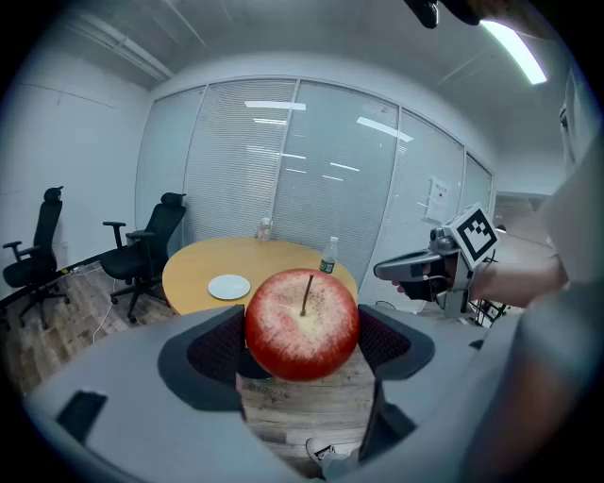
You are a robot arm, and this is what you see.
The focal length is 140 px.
depth of point (386, 208)
(Unit: cm) A rough figure will do.
Answer: 122 centimetres
Of point (429, 213) and point (280, 285), which sits deeper in the scene?
Answer: point (429, 213)
Ranking point (298, 294) and point (396, 186) by distance from the camera, which comes out farther?
Answer: point (396, 186)
